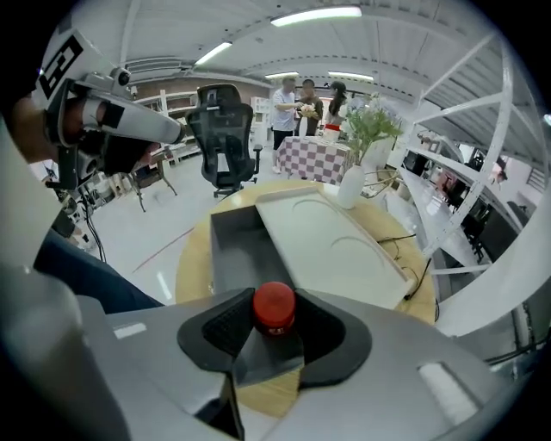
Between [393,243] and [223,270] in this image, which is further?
[393,243]

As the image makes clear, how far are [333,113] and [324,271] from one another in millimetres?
2049

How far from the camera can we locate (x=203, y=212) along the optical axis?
1.432 metres

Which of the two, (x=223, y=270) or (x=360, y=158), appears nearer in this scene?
(x=223, y=270)

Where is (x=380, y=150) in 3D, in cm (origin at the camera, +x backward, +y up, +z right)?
(-329.9, 246.3, 350.7)

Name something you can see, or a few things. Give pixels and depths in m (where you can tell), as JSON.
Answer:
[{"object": "checked table", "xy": [314, 156], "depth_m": 1.088}, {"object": "open white box", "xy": [230, 248], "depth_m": 0.234}, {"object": "red cap", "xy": [274, 307]}]

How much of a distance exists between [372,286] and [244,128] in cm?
113.8

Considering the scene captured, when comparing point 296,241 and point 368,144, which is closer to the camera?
point 296,241

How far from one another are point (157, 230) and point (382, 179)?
174.96 inches

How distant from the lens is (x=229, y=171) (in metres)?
1.040

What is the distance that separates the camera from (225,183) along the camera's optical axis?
3.667ft

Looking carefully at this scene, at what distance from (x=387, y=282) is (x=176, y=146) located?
12.756ft

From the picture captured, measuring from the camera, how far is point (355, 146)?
282 mm

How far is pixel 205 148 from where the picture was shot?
94.1cm

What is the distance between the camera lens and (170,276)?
0.847m

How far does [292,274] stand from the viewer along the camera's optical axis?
142 millimetres

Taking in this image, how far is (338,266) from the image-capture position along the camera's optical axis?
5.76 inches

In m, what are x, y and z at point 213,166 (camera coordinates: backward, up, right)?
(-1.030, 0.505, -0.539)
